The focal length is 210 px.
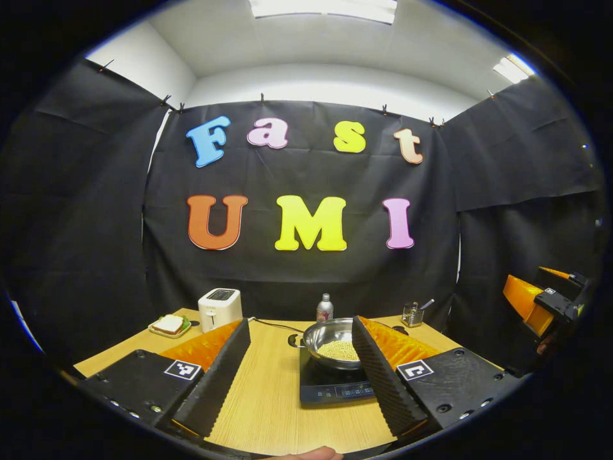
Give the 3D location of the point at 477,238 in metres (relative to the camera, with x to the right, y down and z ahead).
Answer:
(0.900, 0.045, 0.799)

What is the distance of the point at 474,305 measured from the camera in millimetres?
736

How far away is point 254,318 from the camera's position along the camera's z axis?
0.784m

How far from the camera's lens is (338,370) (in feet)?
1.190

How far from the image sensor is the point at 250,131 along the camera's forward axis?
94.0cm

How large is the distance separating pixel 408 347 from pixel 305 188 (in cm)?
93.6

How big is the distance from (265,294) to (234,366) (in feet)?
2.829

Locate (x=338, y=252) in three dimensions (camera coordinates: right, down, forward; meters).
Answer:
(0.155, 0.120, 0.966)

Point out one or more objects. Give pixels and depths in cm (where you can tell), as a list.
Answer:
- cooktop (333,386): 31.6 cm
- pot (333,342): 49.4 cm
- tabletop (276,396)

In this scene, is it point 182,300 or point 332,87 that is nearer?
point 182,300

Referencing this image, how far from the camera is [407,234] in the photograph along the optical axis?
95.8 cm

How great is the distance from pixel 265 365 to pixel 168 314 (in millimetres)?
681

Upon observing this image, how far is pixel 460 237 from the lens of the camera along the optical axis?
3.047 feet

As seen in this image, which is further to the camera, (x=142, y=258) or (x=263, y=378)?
(x=142, y=258)

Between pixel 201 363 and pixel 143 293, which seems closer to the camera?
pixel 201 363

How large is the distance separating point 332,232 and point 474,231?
787 mm

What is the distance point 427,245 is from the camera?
934 mm

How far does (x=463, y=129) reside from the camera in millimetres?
892
